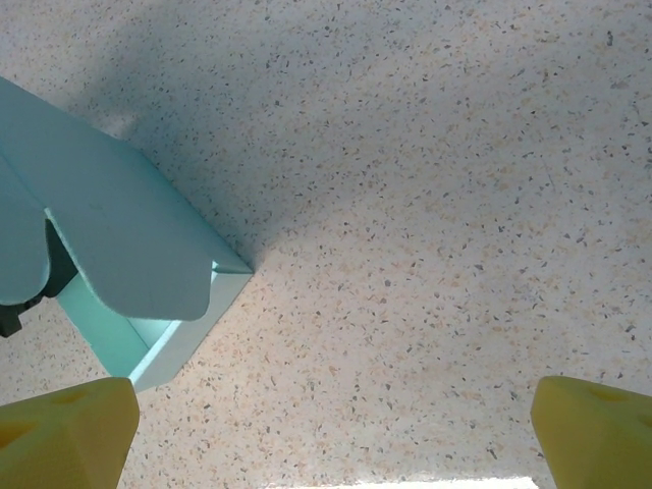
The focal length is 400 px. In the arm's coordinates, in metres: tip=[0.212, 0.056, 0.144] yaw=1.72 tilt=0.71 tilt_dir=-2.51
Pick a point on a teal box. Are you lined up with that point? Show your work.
Teal box: at (157, 279)
Spot straight below the gripper: (426, 347)
Offset right in the image ≈ -0.107 m
Offset up in the image ≈ 0.035 m
Image right, in the arm's axes = (cos(yaw), sin(yaw)) = (cos(1.72), sin(1.72)) = (-0.149, 0.989)
Image up, in the arm's axes = (-sin(yaw), cos(yaw)) = (-0.989, -0.149)
Move = offset right * image right + offset up * image up = -0.107 * (-0.149, 0.989) + 0.035 * (-0.989, -0.149) = (-0.019, -0.111) m
Goal = tip + move = (0.212, 0.056) + (-0.019, -0.111) = (0.193, -0.055) m
Length of the move = sqrt((-0.019)^2 + (-0.111)^2) = 0.113 m
Lined up (within 0.02 m)? 0.113 >= 0.02, so no
